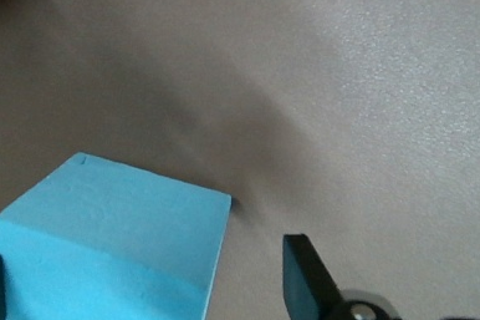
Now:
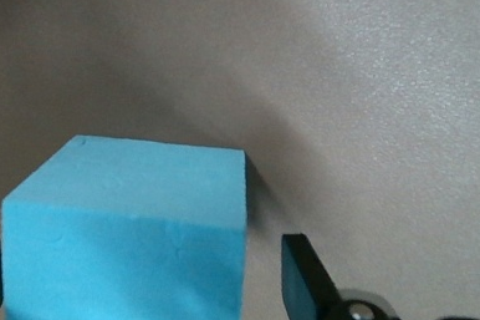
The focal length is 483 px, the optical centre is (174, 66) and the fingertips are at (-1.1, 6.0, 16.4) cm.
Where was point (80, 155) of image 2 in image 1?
[76, 175]
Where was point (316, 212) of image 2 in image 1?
[313, 204]
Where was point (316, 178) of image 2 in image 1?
[313, 173]
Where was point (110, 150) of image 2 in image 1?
[104, 174]
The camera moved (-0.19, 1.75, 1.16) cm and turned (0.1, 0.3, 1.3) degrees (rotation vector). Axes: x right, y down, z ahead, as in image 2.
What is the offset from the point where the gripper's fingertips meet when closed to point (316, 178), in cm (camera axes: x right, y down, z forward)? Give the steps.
Same point in image 1: (313, 173)
Lens distortion: small
With the camera's turn undone = (313, 173) rotated by (-0.1, -0.3, -1.3) degrees = (313, 171)
Disparity in y = 171 - 178 = -7 px, too small to triangulate
Estimated depth ≈ 16.6 cm
Right of the camera = (x - centre x) * depth / focal length = (316 - 174) * 16.6 / 483 = 4.9 cm
Down from the camera = (y - centre y) * depth / focal length = (178 - 66) * 16.6 / 483 = 3.8 cm
Offset = (right, down, depth) - fingertips = (4.9, 3.8, 16.6) - (-1.1, 6.0, 16.4) = (6.0, -2.2, 0.2) cm
Between the fingers? no
